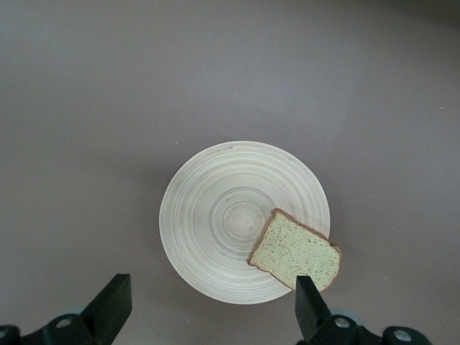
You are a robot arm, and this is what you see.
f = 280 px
Align with the bread @ (296,251): left or right?
right
Distance from the end of the fingers to the plate @ (216,216), please.
about 35 cm
60 cm forward along the gripper axis — would that still leave it short of the bread @ (296,251)?
no
